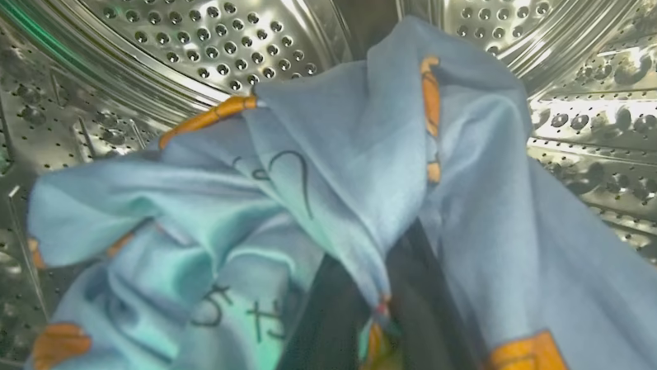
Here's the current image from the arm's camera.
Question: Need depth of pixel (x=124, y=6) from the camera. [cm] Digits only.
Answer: 32.8

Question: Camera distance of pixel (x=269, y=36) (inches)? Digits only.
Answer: 13.4

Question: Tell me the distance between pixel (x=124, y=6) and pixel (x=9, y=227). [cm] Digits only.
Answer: 18.3

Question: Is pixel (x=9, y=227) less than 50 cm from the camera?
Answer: Yep

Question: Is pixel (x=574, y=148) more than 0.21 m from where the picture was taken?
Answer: Yep

